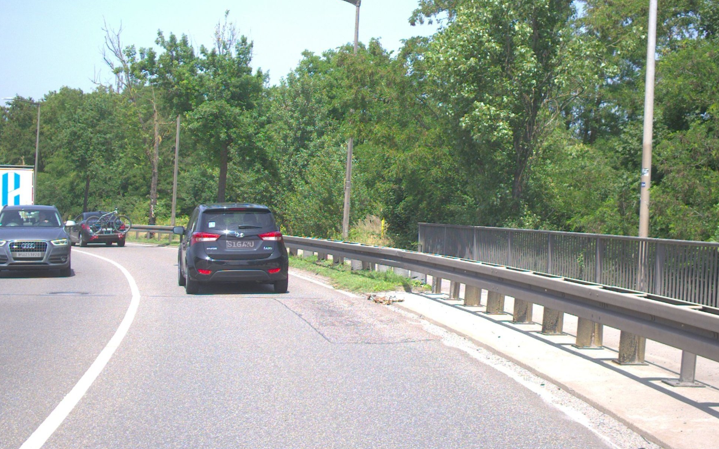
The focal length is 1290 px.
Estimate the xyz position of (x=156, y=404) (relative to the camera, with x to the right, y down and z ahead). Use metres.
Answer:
(-1.54, 1.35, 9.74)

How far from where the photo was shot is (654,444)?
7999 mm

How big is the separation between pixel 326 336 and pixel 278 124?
36332 mm

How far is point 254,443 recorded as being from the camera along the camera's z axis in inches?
321

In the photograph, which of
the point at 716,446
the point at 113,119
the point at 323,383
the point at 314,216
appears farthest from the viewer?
the point at 113,119

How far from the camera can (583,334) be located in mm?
14156

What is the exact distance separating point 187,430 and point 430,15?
28252 mm

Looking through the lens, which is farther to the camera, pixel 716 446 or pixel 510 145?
pixel 510 145

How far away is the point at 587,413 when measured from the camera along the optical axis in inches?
365

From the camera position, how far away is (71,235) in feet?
94.0

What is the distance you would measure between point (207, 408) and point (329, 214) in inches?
1794

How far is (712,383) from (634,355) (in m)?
0.95

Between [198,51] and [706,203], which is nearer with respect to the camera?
[706,203]

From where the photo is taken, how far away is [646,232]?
2189cm

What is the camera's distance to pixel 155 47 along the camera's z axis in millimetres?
47640

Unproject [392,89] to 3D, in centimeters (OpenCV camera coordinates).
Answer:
(84, -344, 3307)

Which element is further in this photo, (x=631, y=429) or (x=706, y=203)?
(x=706, y=203)

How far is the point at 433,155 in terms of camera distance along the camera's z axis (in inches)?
1276

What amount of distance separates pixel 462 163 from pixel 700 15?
7637 mm

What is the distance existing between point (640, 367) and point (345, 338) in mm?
4263

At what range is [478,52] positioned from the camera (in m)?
27.2

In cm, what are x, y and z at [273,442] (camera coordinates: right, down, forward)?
(-54, 137, 813)

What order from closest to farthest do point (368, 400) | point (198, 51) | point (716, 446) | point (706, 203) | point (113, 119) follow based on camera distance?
point (716, 446) → point (368, 400) → point (706, 203) → point (198, 51) → point (113, 119)
